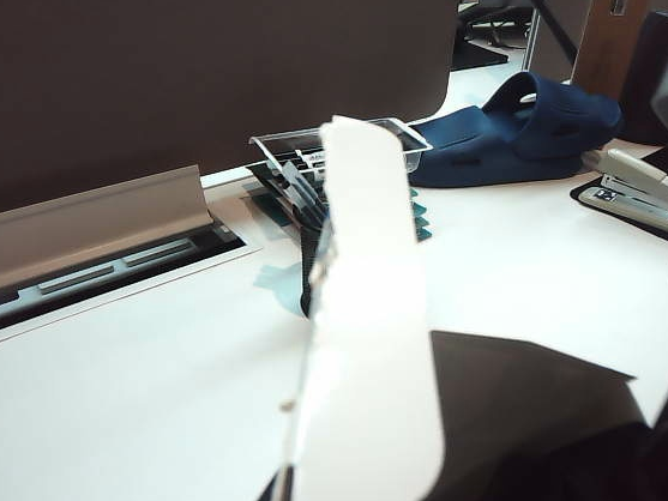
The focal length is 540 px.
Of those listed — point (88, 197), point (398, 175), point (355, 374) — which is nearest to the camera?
point (355, 374)

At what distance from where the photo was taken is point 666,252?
56.2 cm

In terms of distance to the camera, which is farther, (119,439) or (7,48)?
(7,48)

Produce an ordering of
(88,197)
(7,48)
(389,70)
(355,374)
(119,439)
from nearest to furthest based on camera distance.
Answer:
(355,374) → (119,439) → (7,48) → (88,197) → (389,70)

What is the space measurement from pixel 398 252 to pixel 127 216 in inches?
20.48

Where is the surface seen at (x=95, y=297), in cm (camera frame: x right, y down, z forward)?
(-21.3, 4.3, 49.9)

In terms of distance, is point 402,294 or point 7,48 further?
point 7,48

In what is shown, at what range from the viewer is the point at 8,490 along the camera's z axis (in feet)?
1.119

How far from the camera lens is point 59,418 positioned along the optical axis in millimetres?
387

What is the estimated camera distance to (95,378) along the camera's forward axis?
1.373 ft

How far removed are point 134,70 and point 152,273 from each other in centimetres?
20.1

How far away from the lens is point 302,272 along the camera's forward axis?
48.1 cm

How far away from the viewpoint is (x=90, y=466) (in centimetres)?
35.5

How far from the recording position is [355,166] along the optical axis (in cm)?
13.3

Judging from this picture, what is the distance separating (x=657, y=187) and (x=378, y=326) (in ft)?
1.956

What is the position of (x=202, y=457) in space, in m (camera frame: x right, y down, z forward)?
(-0.086, 0.135, 0.360)

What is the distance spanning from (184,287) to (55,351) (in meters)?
0.116

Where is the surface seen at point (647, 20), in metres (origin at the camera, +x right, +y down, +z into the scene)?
(0.435, -0.320, 0.745)

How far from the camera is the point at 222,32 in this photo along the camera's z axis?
580 millimetres

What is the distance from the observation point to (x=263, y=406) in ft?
1.291

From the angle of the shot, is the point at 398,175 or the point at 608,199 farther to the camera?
the point at 608,199

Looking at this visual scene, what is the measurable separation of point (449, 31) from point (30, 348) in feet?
2.097

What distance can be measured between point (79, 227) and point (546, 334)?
17.91 inches
